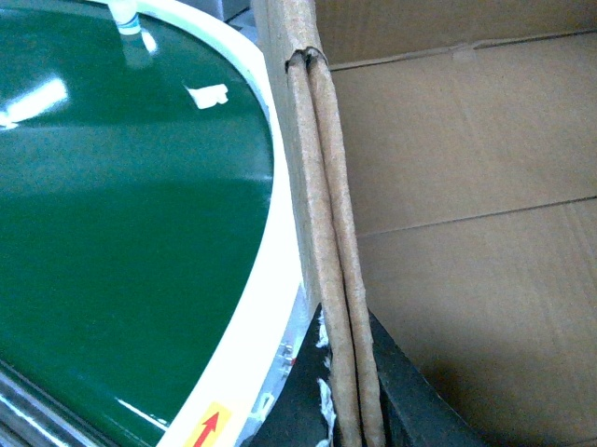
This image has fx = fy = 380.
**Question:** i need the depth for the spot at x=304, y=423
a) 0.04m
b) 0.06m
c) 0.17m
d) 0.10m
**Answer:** b

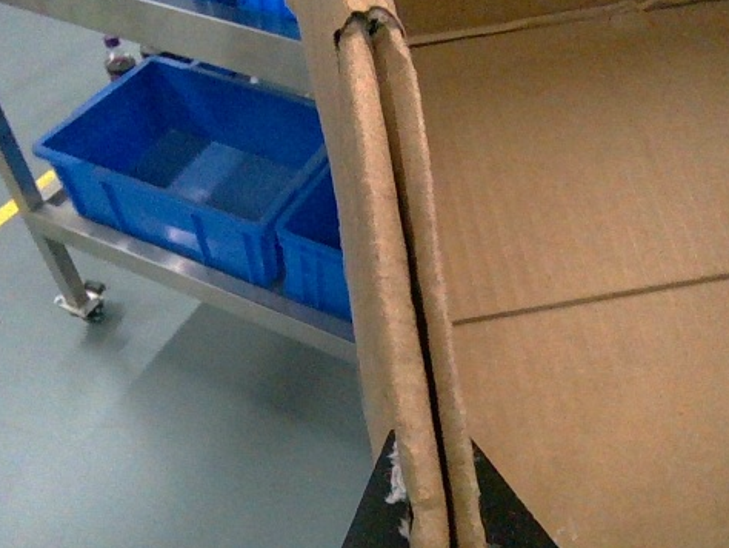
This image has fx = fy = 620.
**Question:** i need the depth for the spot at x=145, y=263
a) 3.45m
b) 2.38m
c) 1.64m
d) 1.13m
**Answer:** d

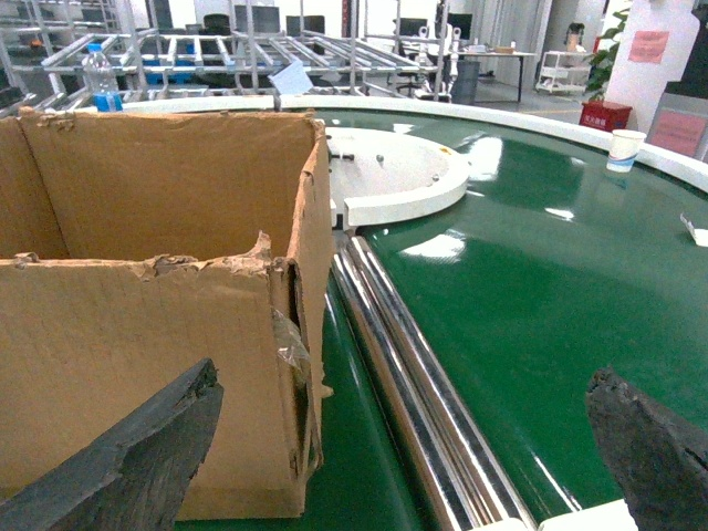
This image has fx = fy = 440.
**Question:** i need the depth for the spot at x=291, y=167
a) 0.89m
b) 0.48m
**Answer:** b

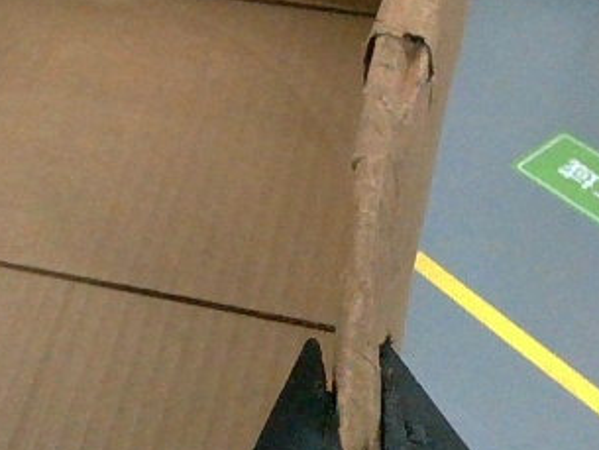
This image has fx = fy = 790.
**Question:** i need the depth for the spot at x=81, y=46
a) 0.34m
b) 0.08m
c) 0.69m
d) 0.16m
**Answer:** a

